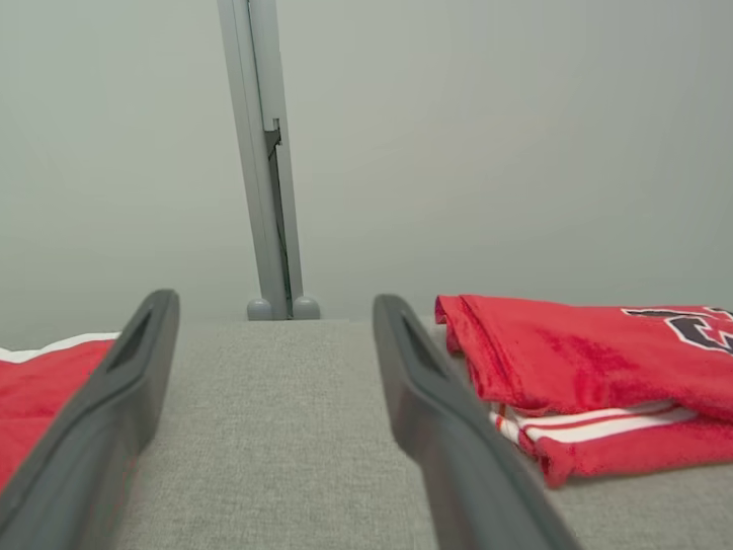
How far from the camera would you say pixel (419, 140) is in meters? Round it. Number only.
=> 0.65
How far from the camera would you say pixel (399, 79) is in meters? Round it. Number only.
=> 0.62
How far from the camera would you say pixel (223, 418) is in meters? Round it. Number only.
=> 0.31
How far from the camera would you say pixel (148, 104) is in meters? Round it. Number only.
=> 0.62
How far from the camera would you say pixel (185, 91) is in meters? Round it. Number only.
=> 0.62
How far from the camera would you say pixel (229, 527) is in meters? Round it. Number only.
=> 0.23
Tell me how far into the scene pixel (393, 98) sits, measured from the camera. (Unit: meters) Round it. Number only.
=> 0.63
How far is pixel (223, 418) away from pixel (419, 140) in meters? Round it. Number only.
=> 0.46
